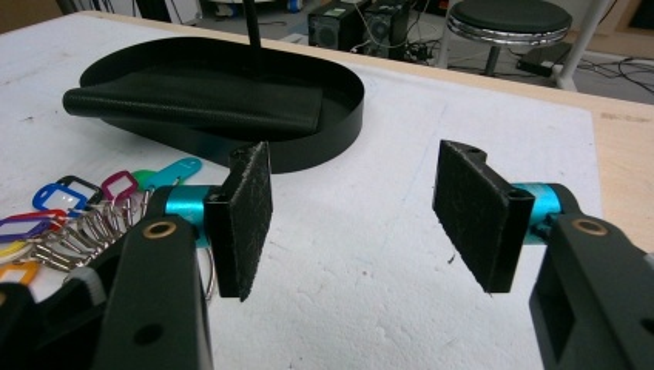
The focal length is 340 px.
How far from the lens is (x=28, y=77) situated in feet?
1.32

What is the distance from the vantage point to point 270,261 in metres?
0.20

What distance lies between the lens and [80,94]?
0.24 meters

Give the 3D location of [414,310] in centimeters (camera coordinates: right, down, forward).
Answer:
(4.5, 6.6, 17.4)

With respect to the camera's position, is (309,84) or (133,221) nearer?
(133,221)

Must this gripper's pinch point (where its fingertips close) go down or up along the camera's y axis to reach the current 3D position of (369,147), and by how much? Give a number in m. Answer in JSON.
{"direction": "up", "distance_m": 0.038}

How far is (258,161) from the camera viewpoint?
0.10m

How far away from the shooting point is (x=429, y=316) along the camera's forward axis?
0.17 m

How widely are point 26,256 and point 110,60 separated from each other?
254mm

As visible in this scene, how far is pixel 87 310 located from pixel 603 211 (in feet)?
0.92

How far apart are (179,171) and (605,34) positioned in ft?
8.10

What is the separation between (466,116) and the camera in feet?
1.02

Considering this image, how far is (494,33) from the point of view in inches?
34.04

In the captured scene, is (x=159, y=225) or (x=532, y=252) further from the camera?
(x=532, y=252)

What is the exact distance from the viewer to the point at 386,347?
16.1cm

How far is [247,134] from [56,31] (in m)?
0.51

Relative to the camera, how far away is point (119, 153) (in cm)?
28.3

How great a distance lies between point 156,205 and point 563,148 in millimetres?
303

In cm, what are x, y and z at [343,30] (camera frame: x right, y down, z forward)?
(7.4, -70.5, 152.6)

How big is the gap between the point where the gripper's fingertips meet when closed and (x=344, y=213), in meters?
0.11

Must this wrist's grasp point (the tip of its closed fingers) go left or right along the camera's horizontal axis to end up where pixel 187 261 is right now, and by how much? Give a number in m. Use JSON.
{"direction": "left", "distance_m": 0.035}

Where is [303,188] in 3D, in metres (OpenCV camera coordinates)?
(-0.017, 0.003, 0.245)

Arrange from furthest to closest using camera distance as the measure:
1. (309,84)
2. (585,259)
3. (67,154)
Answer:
(309,84) → (67,154) → (585,259)

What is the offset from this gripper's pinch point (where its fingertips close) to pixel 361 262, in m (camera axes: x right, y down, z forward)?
(0.012, 0.039, 0.084)

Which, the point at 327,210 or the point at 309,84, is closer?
the point at 327,210

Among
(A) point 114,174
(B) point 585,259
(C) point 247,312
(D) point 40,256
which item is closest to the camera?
(B) point 585,259
